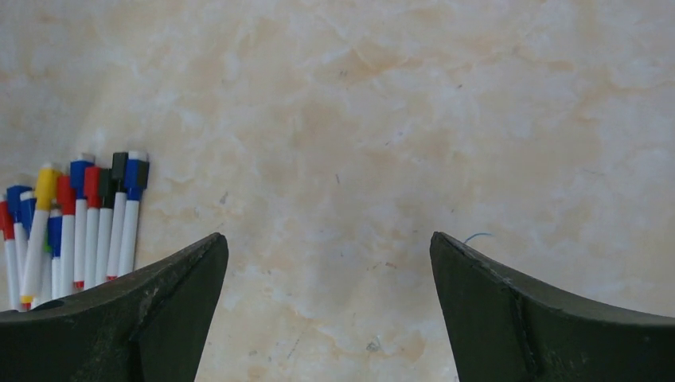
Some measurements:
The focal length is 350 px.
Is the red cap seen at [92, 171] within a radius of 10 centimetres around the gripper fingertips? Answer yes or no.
no
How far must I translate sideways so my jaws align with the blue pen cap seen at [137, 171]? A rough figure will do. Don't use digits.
sixteen centimetres to the left
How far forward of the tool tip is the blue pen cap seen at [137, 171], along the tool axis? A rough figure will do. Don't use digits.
eleven centimetres
